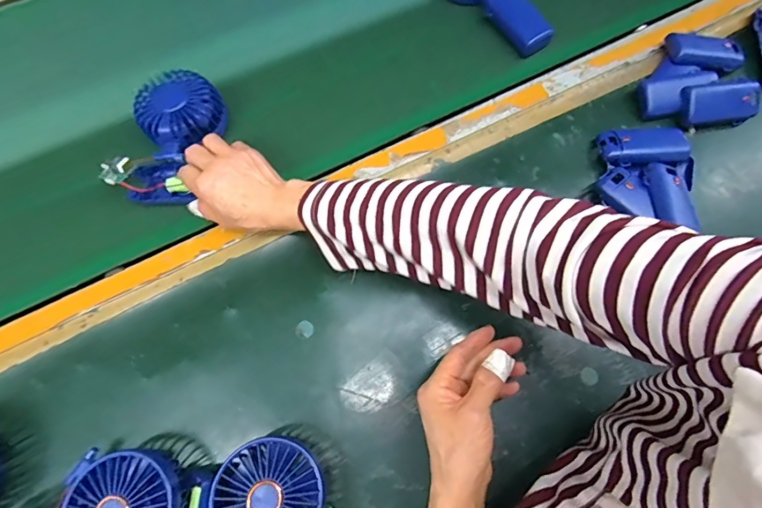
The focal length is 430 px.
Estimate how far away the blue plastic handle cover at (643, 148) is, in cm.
46.6
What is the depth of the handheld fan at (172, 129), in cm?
44.9
